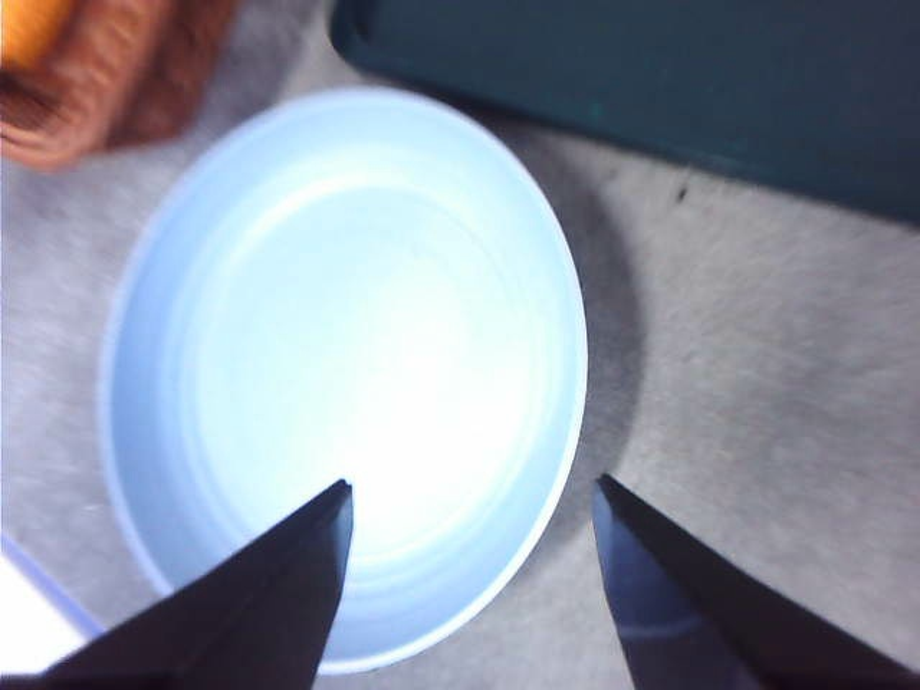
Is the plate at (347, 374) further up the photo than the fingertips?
Yes
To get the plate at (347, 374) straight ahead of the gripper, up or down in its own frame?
Down
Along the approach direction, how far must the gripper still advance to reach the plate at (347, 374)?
12.5 cm
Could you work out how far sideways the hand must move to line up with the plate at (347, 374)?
Left 4.9 cm
